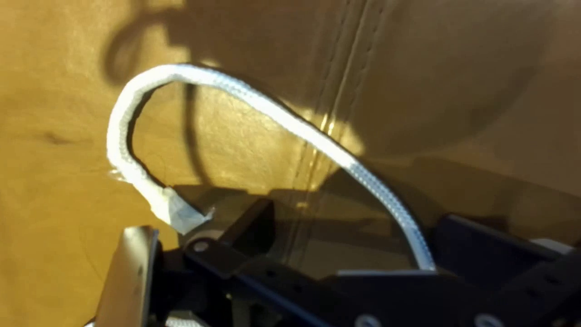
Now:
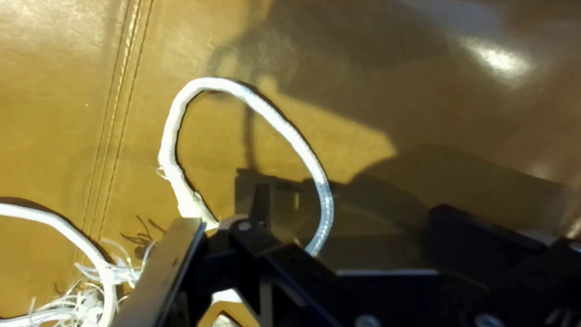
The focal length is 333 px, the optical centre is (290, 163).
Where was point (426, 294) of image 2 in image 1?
on the gripper
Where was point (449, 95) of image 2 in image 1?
out of view
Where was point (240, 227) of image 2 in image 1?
on the gripper
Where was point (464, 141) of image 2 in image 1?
out of view
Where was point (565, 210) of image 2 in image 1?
out of view
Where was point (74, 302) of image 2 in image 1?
out of view
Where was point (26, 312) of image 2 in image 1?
out of view
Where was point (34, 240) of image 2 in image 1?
out of view
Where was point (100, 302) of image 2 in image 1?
out of view
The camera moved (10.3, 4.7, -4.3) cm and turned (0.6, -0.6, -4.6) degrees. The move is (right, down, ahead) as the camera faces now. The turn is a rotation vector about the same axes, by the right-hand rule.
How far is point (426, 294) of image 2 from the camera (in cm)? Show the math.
Match in image 1: it moves with the camera, so can't triangulate
Depth ~ 8.5 cm
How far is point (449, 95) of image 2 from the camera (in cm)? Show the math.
Match in image 1: out of view, so can't triangulate
Depth ~ 15.2 cm
